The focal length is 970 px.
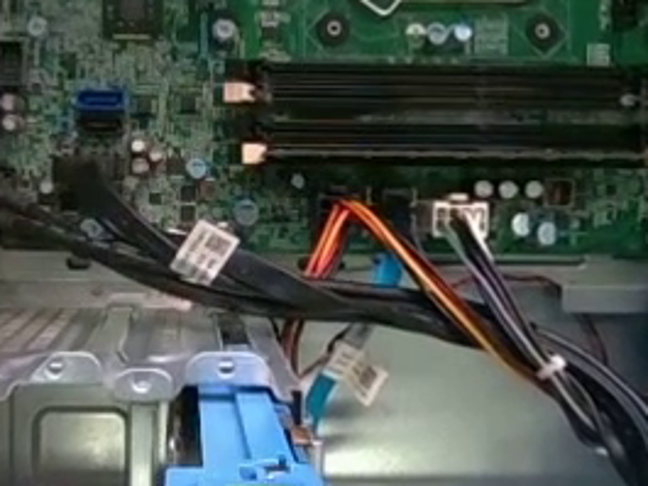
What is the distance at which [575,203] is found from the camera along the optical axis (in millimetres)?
361

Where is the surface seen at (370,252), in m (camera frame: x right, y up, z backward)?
(0.015, -0.003, -0.346)

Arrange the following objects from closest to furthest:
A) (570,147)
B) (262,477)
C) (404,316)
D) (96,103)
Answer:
(262,477) → (404,316) → (96,103) → (570,147)

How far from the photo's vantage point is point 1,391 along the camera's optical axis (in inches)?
7.77

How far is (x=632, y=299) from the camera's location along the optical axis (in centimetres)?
37.2

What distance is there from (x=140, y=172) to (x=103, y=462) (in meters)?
0.11

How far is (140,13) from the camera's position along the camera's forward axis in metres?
0.33

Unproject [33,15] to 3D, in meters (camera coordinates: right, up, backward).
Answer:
(-0.103, 0.080, -0.329)

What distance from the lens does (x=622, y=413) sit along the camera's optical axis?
30.2cm

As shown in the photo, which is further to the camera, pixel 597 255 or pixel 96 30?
pixel 597 255

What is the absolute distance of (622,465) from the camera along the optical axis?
0.30 m

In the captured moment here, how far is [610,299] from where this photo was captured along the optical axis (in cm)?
37.1

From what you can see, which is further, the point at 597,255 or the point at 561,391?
the point at 597,255

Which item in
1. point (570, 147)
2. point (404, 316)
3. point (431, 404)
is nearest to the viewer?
point (404, 316)

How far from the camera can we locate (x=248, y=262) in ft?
0.91

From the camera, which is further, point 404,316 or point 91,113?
point 91,113

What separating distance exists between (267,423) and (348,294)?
0.400 feet

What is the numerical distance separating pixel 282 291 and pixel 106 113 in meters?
0.10

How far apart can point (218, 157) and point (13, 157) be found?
0.238 ft

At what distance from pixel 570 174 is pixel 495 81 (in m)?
0.04

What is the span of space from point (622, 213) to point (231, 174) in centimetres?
14.2

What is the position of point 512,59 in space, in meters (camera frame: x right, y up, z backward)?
(0.066, 0.066, -0.355)

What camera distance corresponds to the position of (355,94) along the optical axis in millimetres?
339
